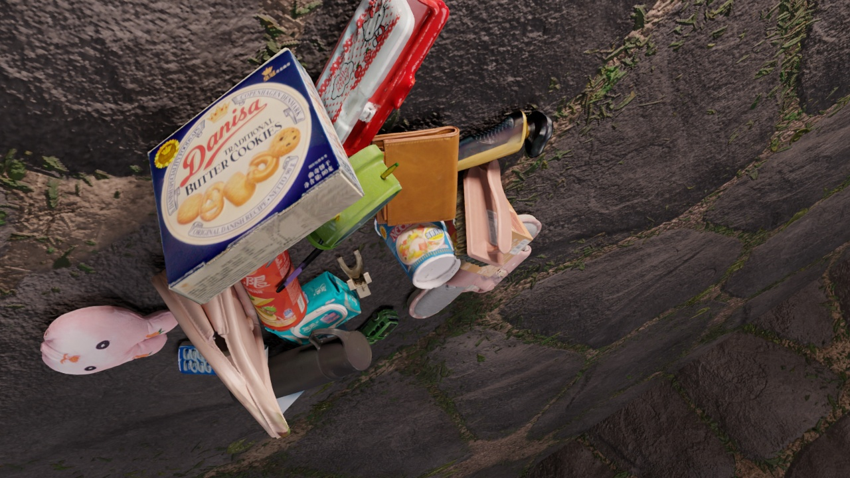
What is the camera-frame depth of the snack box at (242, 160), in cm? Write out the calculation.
Opposite edges: (161, 241), (331, 121)
Physical size parallel to the image plane: about 19.1 cm
Size in pixels = sqrt((331 - 161)^2 + (241 - 121)^2) = 208 px
Focal length: about 610 px
Depth = focal length * physical size / size in pixels = 610 * 19.1 / 208 = 56.0 cm
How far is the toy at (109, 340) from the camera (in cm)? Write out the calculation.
Opposite edges: (41, 354), (176, 321)
Physical size parallel to the image plane: about 17.6 cm
Size in pixels = sqrt((176 - 41)^2 + (354 - 321)^2) = 139 px
Depth = focal length * physical size / size in pixels = 610 * 17.6 / 139 = 77.2 cm
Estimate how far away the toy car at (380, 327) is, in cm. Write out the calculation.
Opposite edges: (366, 339), (395, 310)
Physical size parallel to the image plane: about 7.1 cm
Size in pixels = sqrt((395 - 366)^2 + (339 - 310)^2) = 41 px
Depth = focal length * physical size / size in pixels = 610 * 7.1 / 41 = 105.6 cm
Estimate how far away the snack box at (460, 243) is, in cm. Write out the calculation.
Opposite edges: (452, 244), (541, 225)
Physical size parallel to the image plane: about 13.2 cm
Size in pixels = sqrt((541 - 452)^2 + (244 - 225)^2) = 91 px
Depth = focal length * physical size / size in pixels = 610 * 13.2 / 91 = 88.5 cm
